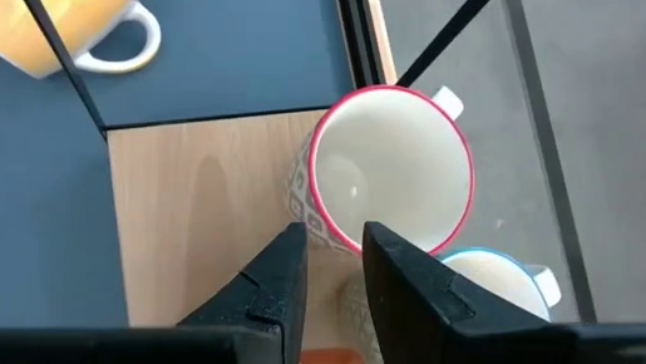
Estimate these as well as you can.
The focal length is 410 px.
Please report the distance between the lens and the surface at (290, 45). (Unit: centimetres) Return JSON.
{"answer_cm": 35.1}
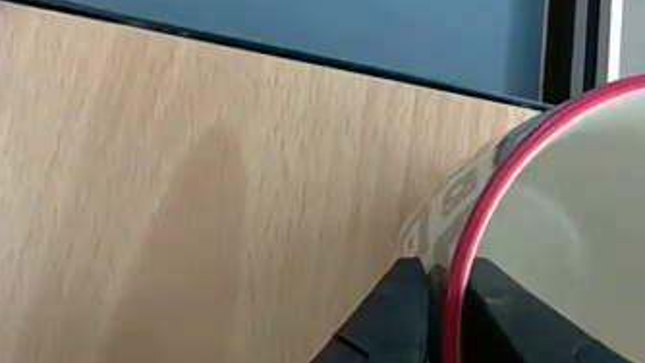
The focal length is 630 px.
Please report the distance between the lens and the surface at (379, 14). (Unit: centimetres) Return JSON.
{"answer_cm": 25.1}
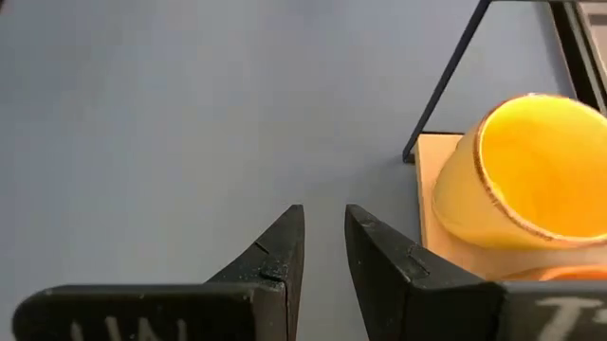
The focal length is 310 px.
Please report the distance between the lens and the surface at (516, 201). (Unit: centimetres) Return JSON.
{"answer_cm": 22.8}
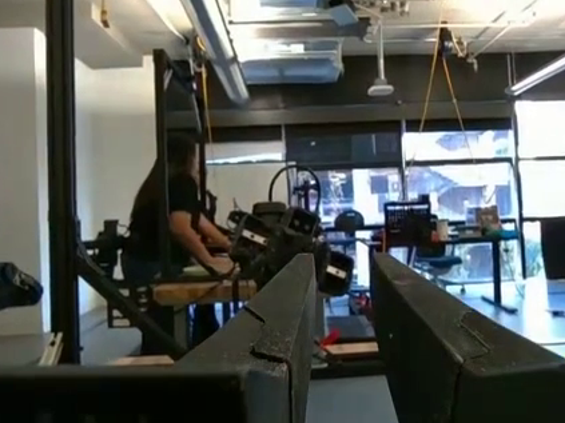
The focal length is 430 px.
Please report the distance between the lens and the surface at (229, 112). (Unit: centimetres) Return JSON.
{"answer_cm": 414.8}
